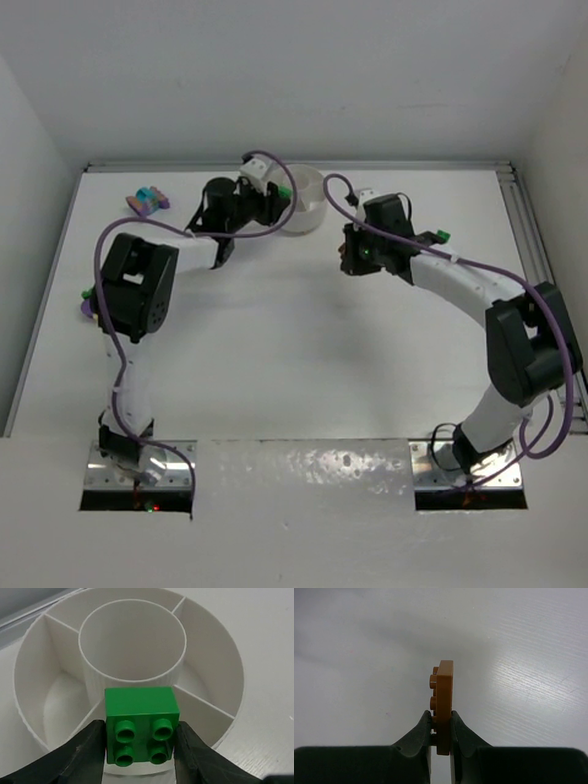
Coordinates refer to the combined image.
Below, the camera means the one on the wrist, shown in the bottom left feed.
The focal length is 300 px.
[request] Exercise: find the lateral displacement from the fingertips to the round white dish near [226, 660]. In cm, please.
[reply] right by 5.8 cm
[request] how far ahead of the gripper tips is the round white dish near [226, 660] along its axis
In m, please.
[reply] roughly 0.070 m
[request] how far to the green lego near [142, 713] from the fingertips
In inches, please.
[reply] roughly 0.9 in
